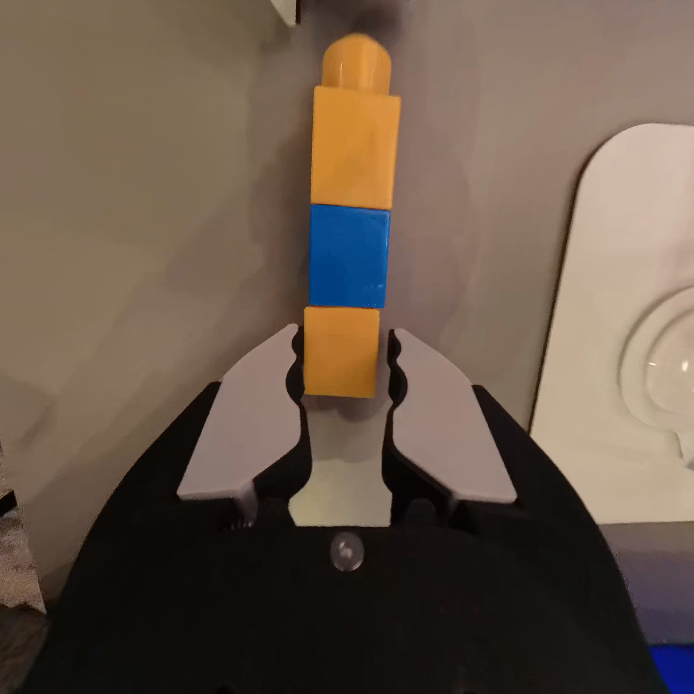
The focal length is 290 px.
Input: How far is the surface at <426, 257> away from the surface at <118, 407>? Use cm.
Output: approx. 18.0 cm
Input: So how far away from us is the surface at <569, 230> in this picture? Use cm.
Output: approx. 14.9 cm
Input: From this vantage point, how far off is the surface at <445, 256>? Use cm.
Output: approx. 14.8 cm
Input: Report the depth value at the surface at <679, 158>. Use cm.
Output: approx. 14.1 cm
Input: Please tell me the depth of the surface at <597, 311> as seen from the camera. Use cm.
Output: approx. 15.7 cm
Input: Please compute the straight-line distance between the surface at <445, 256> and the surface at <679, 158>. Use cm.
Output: approx. 12.0 cm
